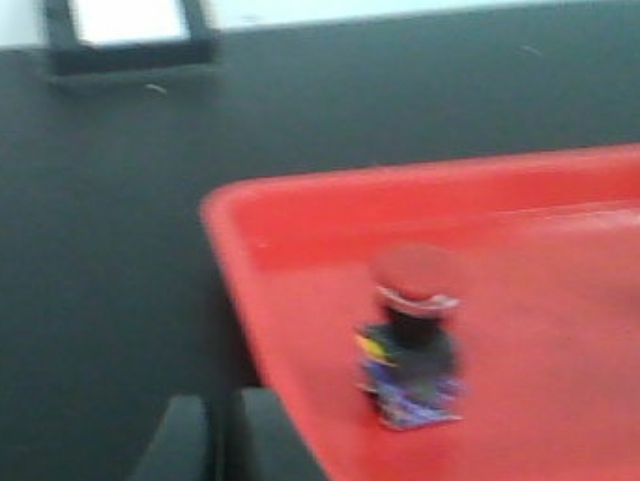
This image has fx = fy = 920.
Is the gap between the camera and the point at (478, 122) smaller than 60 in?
Yes.
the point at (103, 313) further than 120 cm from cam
No.
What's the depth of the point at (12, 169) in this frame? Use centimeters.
I'd estimate 62.4 cm.
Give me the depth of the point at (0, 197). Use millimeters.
Somewhere near 591 mm.
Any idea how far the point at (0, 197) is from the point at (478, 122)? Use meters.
It's about 0.361 m.
